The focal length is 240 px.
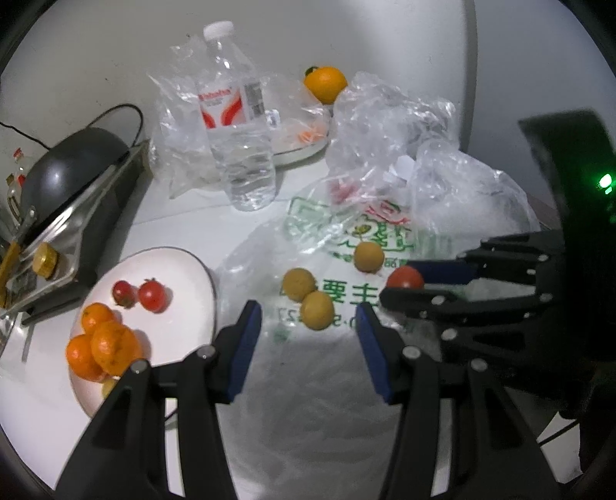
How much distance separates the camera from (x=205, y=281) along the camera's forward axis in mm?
171

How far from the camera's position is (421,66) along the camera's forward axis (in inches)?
19.01

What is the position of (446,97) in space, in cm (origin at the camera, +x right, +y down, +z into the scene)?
(47.2, -50.7, 56.5)

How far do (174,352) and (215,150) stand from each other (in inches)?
8.06

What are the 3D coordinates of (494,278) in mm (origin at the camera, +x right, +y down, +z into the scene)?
(130, 20, 123)

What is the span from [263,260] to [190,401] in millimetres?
145

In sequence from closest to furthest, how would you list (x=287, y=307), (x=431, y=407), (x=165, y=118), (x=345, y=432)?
1. (x=431, y=407)
2. (x=345, y=432)
3. (x=287, y=307)
4. (x=165, y=118)

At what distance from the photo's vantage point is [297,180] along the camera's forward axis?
324 mm

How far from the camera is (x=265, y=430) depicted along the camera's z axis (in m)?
0.115

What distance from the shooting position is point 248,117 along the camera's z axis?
20.5cm

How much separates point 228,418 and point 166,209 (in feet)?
1.017

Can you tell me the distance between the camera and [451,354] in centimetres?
7.9

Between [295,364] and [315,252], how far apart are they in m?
0.105

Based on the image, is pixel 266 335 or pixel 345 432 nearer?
pixel 345 432

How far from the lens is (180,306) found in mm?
182

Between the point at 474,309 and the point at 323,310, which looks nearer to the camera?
the point at 474,309

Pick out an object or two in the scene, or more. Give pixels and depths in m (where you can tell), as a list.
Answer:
- water bottle (241, 127)
- bag among crumpled clear bags (389, 115)
- white plate (193, 269): 0.184 m
- orange (325, 84): 0.396 m
- black wok (73, 162)

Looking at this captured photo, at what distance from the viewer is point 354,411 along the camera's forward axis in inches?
4.74
